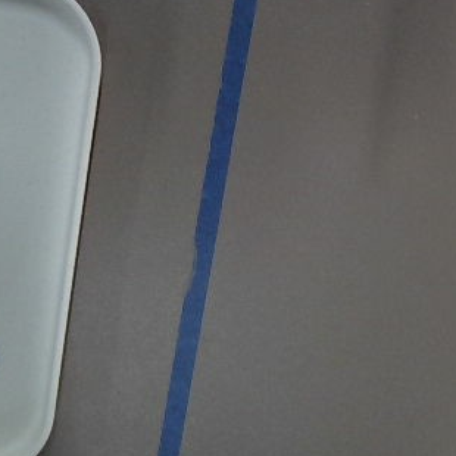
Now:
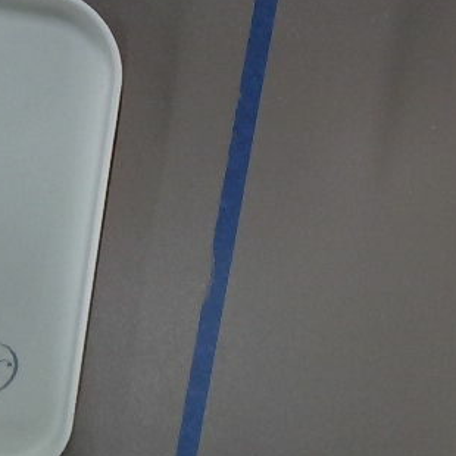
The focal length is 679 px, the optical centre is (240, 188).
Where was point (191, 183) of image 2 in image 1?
[173, 173]
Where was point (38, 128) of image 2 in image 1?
[17, 118]
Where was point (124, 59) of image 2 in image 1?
[103, 48]
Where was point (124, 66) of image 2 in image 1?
[103, 55]
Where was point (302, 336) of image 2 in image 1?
[285, 327]
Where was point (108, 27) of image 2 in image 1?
[86, 14]
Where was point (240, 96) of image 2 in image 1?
[222, 85]
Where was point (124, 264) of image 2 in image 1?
[105, 255]
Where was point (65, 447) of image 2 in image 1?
[46, 441]
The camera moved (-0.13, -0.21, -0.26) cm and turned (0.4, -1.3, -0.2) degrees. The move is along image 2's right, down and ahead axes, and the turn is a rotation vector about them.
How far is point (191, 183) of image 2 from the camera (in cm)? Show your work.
Same point in image 1: (173, 173)
Lens distortion: small
Corrected for the turn = (173, 173) rotated by (-0.4, 1.3, 0.2) degrees = (189, 178)
Disparity in y = 178 − 183 = -5 px, too small to triangulate
Estimated depth ≈ 30.9 cm
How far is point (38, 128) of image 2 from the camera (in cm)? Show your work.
Same point in image 1: (17, 118)
Lens distortion: small
Corrected for the turn = (17, 118) rotated by (-0.4, 1.3, 0.2) degrees = (34, 123)
Disparity in y = 123 − 128 = -5 px, too small to triangulate
Estimated depth ≈ 29.7 cm
